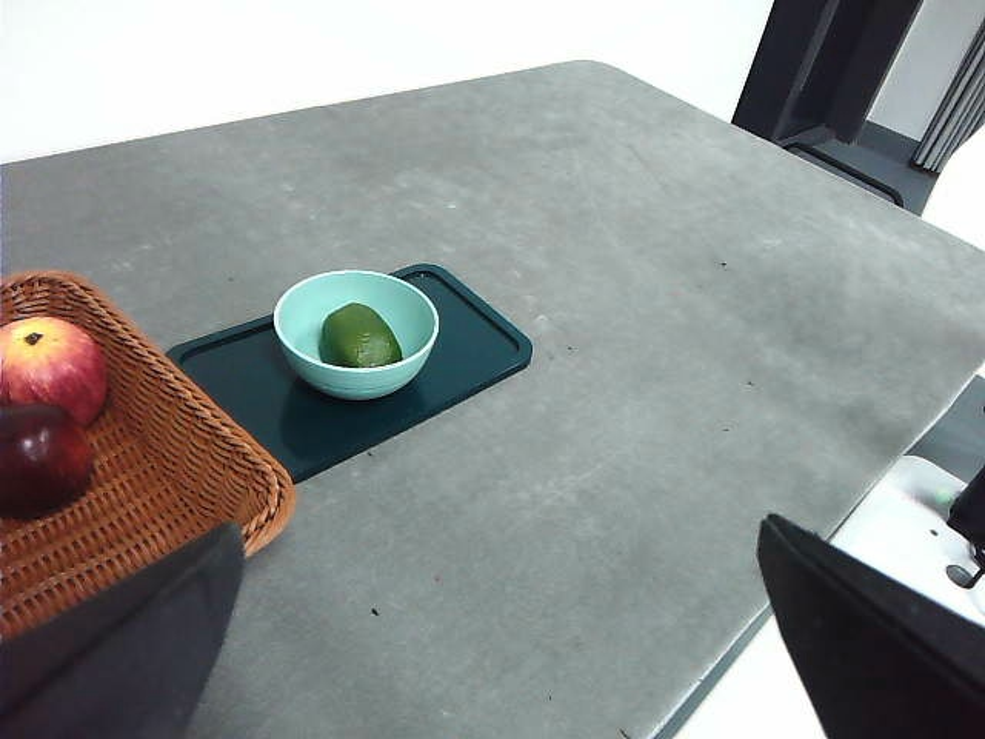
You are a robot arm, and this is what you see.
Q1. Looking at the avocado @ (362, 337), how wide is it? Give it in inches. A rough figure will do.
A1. around 2 inches

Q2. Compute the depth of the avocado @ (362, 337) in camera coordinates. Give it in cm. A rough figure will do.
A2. around 53 centimetres

